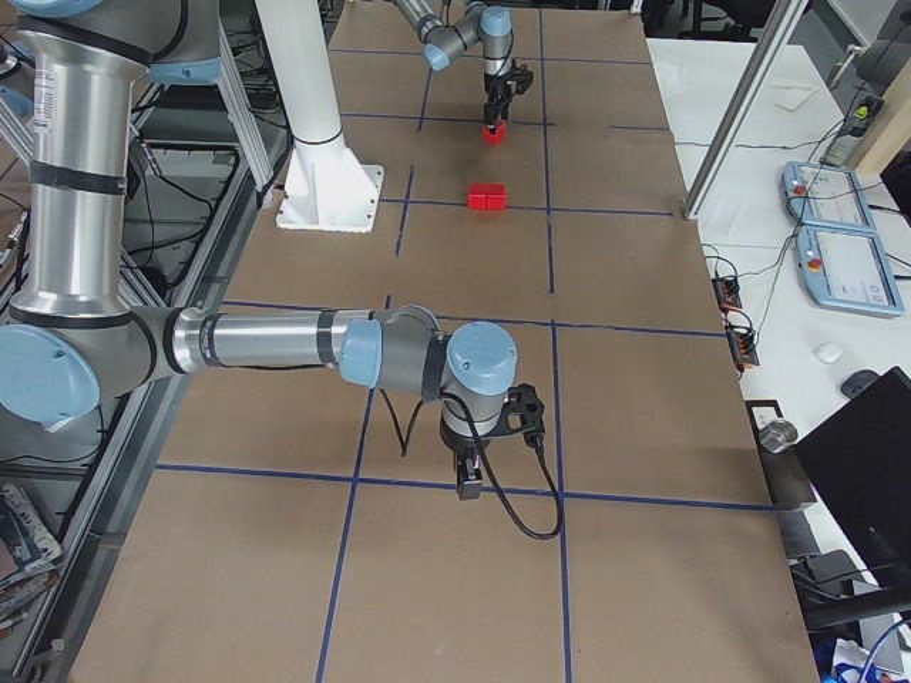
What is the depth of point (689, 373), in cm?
116.0
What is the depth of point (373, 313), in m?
0.716
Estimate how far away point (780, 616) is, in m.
0.887
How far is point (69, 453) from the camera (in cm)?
181.7
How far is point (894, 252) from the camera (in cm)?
150.8
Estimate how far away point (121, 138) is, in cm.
57.5
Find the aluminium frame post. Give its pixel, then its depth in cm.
(782, 22), 101.9 cm
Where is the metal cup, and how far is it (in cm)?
(776, 437), 108.5 cm
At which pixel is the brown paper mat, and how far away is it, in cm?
(333, 535), 96.5 cm
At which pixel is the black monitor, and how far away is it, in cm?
(859, 460), 85.7 cm
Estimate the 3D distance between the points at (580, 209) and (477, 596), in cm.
102.1
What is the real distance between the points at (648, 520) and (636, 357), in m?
0.364
